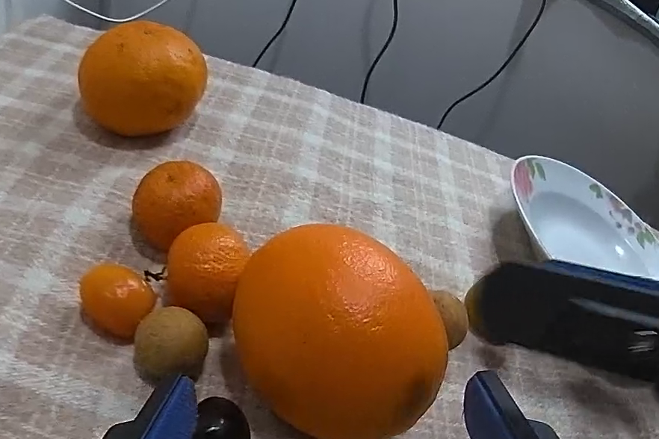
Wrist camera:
### To keep a napkin apart from the white floral plate located at column 575, row 221, which side of the photo, right or left, should it be placed on?
(A) left (B) right
(A)

### Is the strip of image to the left of the white floral plate located at column 575, row 221 narrower than the strip to its right?
(A) no (B) yes
(A)

